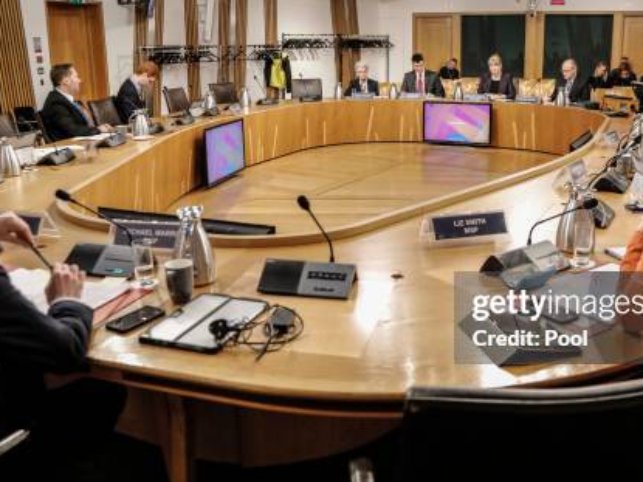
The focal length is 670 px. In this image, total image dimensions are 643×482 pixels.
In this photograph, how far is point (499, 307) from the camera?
171cm

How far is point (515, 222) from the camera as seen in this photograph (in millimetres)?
2575

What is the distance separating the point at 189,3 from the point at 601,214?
7.49 metres

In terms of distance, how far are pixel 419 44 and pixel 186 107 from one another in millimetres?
6312

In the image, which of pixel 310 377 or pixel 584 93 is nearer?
pixel 310 377

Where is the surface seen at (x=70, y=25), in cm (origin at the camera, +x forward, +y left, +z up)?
(751, 276, 238)

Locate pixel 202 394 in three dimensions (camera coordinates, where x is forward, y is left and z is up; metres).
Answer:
(1.50, 0.26, -0.33)

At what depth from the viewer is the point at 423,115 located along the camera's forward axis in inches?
298

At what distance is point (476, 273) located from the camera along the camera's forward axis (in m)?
2.01

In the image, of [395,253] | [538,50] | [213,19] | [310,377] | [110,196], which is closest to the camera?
[310,377]

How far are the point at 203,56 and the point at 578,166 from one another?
6.91 m

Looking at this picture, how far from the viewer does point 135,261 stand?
1978mm

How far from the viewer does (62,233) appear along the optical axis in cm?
254

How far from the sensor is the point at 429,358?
1515mm

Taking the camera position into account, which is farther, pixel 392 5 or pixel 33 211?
pixel 392 5

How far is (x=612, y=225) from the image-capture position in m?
2.50

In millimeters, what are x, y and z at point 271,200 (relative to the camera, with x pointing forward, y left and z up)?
(5345, 389, 320)

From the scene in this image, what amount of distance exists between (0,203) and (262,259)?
1.48 m

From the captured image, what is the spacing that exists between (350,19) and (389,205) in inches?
275

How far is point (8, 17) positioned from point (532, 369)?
6.73 metres

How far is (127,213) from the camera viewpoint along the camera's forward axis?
246 cm

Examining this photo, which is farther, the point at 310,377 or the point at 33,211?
the point at 33,211

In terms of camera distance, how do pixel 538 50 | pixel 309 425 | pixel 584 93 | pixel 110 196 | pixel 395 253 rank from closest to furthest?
pixel 309 425 → pixel 395 253 → pixel 110 196 → pixel 584 93 → pixel 538 50
